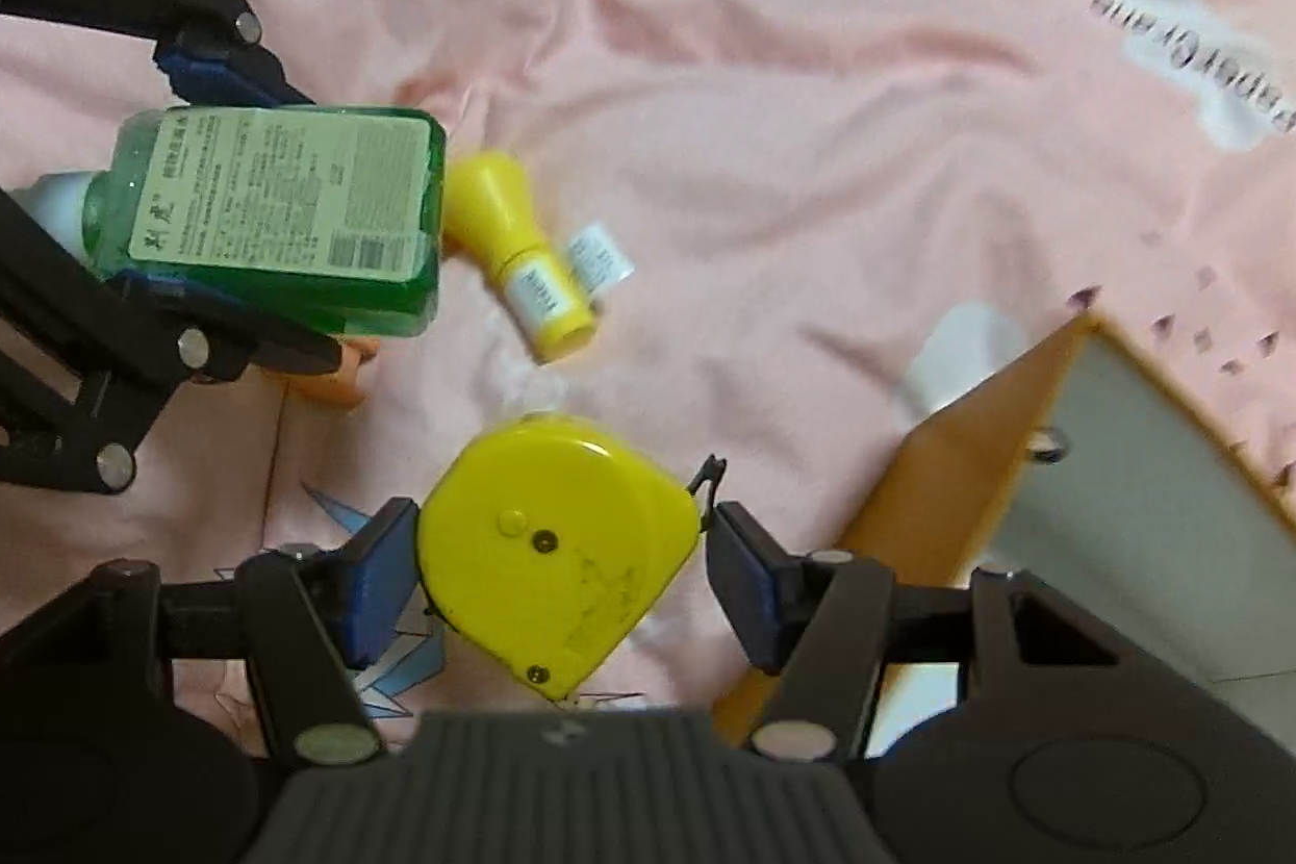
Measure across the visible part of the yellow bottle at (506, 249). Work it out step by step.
True span ≈ 8.4 cm
Endpoints: (460, 157), (562, 358)
Apparent span = √((562 − 460)² + (358 − 157)²) = 225 px
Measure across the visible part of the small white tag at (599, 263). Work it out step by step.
True span ≈ 2.4 cm
Endpoints: (577, 231), (615, 286)
Apparent span = √((615 − 577)² + (286 − 231)²) = 67 px
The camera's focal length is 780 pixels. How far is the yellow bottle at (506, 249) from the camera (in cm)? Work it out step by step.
Depth = focal length × true span ÷ apparent span = 780 × 8.4 ÷ 225 = 29.1 cm
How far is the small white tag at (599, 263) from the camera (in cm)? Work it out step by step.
Depth = focal length × true span ÷ apparent span = 780 × 2.4 ÷ 67 = 27.9 cm
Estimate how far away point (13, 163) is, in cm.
20.6
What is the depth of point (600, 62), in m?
0.336
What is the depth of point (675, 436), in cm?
26.8
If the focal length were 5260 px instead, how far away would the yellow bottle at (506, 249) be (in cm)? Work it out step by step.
Depth = focal length × true span ÷ apparent span = 5260 × 8.4 ÷ 225 = 196.4 cm
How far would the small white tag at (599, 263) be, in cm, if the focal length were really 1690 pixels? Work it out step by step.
Depth = focal length × true span ÷ apparent span = 1690 × 2.4 ÷ 67 = 60.5 cm
